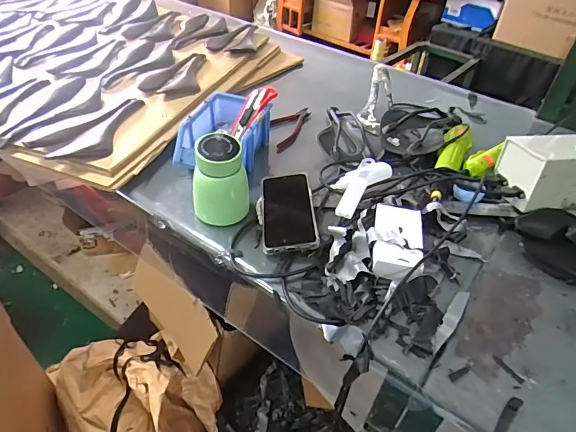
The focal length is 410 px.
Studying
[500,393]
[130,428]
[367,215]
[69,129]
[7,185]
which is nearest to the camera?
[500,393]

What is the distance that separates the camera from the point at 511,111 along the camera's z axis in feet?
3.402

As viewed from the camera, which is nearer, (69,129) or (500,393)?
(500,393)

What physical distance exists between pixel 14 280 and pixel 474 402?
168.0 centimetres

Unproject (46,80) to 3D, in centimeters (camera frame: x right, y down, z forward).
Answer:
(-50.8, -28.5, 86.1)

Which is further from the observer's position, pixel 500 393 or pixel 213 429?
pixel 213 429

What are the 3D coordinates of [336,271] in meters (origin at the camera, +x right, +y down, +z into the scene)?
(0.066, 0.075, 0.558)

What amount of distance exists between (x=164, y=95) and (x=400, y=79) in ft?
1.863

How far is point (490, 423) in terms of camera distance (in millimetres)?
430

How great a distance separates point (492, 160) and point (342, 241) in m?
0.344

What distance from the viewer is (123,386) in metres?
1.002

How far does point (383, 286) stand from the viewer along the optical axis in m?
0.536

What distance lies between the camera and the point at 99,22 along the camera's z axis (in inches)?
46.49

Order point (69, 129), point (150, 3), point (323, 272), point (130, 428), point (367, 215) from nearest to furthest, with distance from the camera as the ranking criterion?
point (323, 272) → point (367, 215) → point (69, 129) → point (130, 428) → point (150, 3)

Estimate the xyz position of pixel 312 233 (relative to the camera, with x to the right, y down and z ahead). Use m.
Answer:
(0.035, 0.024, 0.581)

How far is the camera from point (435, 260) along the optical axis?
1.866ft

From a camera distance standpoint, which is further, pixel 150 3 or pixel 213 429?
pixel 150 3

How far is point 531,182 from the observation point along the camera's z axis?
0.632m

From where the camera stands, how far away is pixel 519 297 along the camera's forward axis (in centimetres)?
55.2

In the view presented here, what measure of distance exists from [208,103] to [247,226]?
0.279m

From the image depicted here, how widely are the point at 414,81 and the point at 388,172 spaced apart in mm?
415

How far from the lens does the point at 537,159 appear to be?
0.612 m

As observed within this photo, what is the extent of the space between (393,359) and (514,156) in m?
0.409
